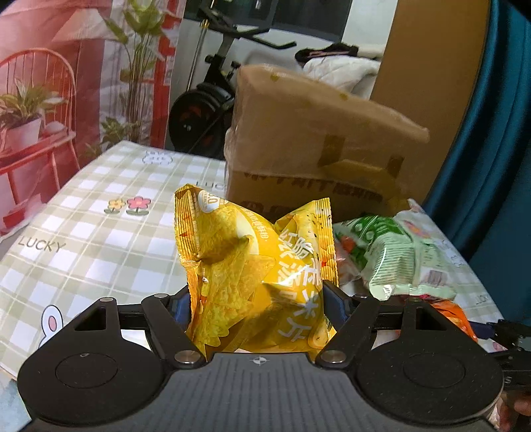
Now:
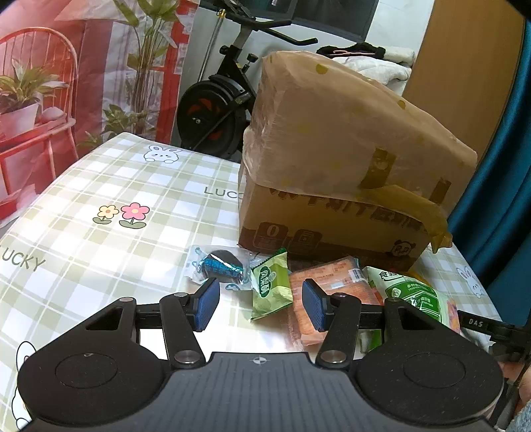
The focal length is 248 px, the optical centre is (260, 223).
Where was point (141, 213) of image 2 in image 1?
[144, 204]
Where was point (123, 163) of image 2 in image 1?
[125, 166]
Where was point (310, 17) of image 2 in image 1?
[290, 21]
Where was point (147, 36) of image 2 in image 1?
[137, 51]
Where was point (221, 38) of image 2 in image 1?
[206, 48]
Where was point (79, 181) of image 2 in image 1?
[88, 183]
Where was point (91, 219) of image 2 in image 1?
[103, 210]
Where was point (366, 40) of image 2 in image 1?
[342, 40]
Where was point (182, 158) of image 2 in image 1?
[175, 160]
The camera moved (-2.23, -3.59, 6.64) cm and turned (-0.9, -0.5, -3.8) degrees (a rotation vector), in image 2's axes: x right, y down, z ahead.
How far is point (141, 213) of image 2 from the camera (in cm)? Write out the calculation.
In image 1: (144, 204)
Lens distortion: too large to triangulate
Depth ≈ 30.9 cm
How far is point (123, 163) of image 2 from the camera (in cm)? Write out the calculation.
In image 1: (125, 166)
Lens distortion: too large to triangulate
Depth ≈ 39.3 cm
